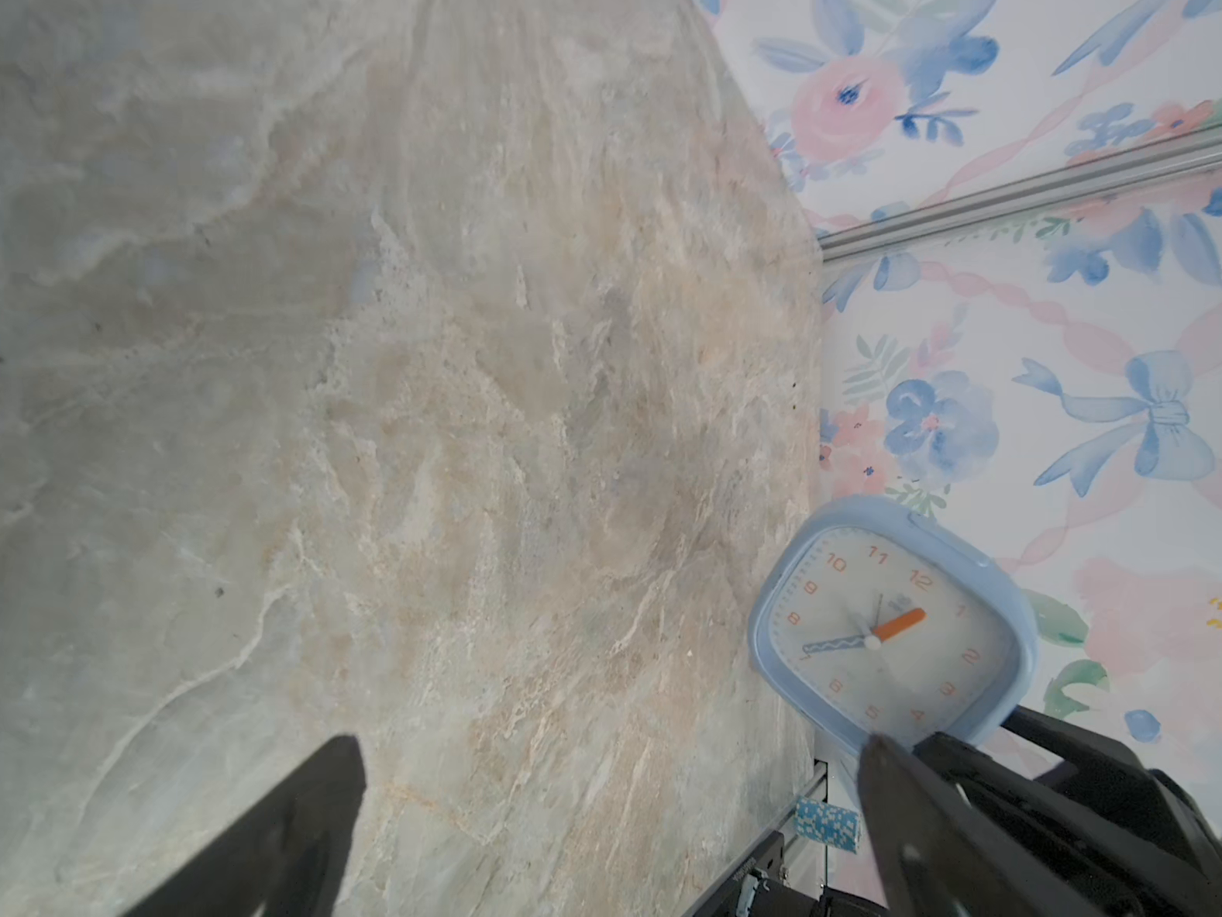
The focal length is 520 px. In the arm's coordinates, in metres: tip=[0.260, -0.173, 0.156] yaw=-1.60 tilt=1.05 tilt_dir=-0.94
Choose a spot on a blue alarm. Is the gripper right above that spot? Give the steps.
Blue alarm: at (889, 628)
Spot straight below the gripper: (275, 643)
Gap right in the picture ≈ 0.150 m
Gap up in the picture ≈ -0.001 m
Picture right, in the arm's axes = (cos(yaw), sin(yaw)) = (cos(-1.60), sin(-1.60)) = (-0.029, -1.000)
Picture up, in the arm's axes = (-sin(yaw), cos(yaw)) = (1.000, -0.029)
Move = gap right * picture right + gap up * picture up = 0.150 * (-0.029, -1.000) + (-0.001) * (1.000, -0.029) = (-0.005, -0.150) m
Target = tip + move = (0.260, -0.173) + (-0.005, -0.150) = (0.255, -0.323) m
Length of the move = sqrt((-0.005)^2 + (-0.150)^2) = 0.150 m
Lined up (within 0.02 m)? 0.150 >= 0.02, so no
